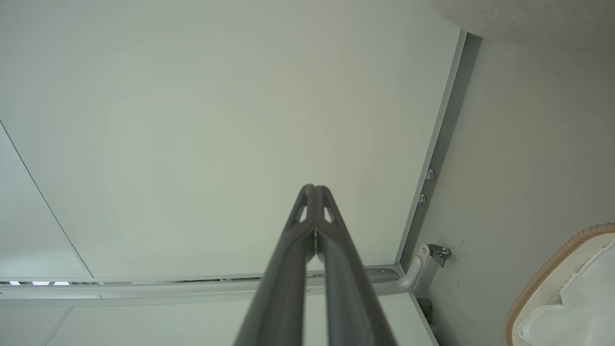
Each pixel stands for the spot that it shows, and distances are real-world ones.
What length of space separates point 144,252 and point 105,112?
48.9 cm

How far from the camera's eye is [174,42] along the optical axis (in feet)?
1.740

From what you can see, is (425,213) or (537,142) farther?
(425,213)

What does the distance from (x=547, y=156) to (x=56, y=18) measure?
106.8 centimetres

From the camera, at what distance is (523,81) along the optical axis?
0.483m

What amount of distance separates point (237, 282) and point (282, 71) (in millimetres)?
719

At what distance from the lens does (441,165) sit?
30.25 inches

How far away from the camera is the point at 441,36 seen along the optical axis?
1.833 feet

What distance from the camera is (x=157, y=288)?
0.787 metres

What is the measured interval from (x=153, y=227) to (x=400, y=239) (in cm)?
86.9

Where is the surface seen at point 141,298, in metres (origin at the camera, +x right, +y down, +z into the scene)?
(-0.550, 0.419, 0.759)

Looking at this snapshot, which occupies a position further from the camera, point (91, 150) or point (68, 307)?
point (68, 307)

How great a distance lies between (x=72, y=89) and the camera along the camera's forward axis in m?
0.548

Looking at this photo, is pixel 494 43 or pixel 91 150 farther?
pixel 91 150

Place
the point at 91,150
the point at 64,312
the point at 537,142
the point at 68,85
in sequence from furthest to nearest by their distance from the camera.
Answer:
the point at 64,312 > the point at 91,150 > the point at 68,85 > the point at 537,142

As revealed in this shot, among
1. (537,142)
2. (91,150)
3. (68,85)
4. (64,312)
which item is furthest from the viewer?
(64,312)

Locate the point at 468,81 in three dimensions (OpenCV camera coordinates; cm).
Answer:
(45.0, -25.2, 64.1)

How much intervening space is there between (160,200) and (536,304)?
0.885 meters

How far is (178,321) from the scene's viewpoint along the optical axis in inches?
27.76

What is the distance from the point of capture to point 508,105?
0.522 m

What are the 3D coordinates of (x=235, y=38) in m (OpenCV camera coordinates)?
(-0.165, -0.311, 0.539)

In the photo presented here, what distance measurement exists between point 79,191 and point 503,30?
1.011 m

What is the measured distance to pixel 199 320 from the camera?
2.338 feet
